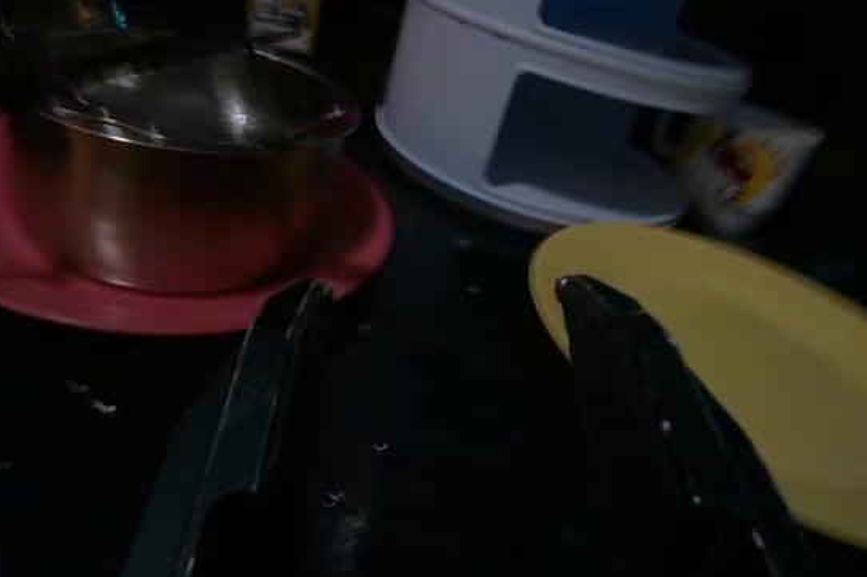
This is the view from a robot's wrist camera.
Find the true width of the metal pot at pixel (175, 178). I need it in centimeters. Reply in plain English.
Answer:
From the image, the width of the metal pot at pixel (175, 178) is estimated at 12.7 cm.
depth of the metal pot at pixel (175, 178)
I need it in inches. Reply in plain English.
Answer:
Looking through the camera, the metal pot at pixel (175, 178) is about 9.0 in away.
